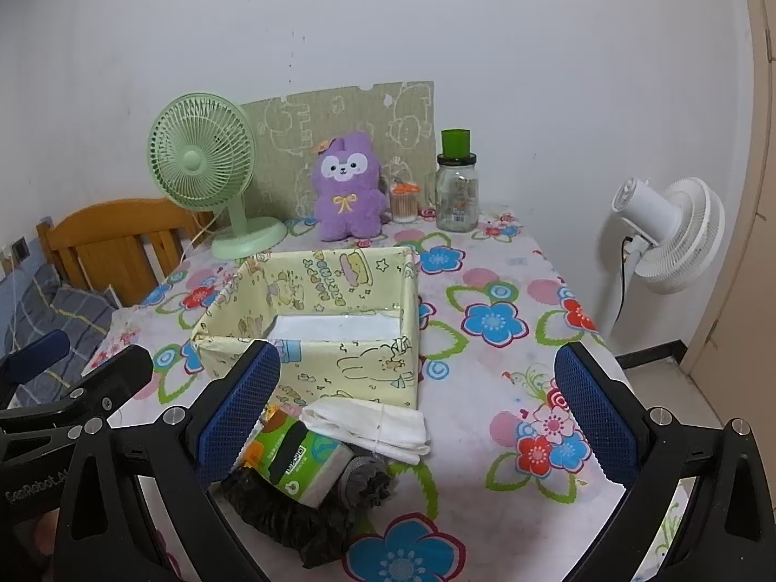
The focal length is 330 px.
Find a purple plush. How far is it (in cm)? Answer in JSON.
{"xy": [344, 177], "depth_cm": 60.0}
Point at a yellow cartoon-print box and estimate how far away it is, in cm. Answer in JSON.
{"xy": [369, 283], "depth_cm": 37.1}
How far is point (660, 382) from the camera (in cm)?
100.2
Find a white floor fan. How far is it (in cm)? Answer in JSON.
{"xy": [678, 226], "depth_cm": 55.4}
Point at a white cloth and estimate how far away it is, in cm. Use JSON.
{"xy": [390, 431], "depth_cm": 20.1}
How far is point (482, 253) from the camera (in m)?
0.54
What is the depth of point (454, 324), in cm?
38.7
